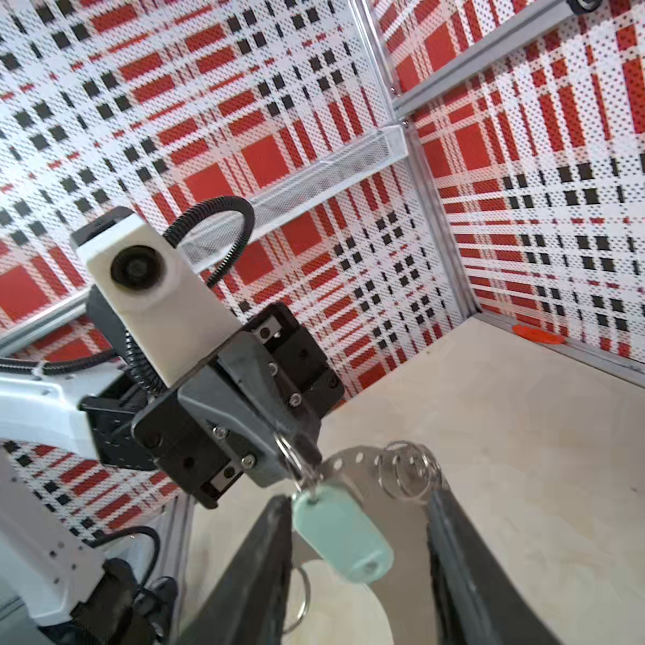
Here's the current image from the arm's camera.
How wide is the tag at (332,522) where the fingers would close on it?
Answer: 2.1 centimeters
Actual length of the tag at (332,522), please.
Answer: Roughly 3.9 centimeters at its longest.
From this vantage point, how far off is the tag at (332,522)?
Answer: The tag at (332,522) sits about 12.3 centimeters away.
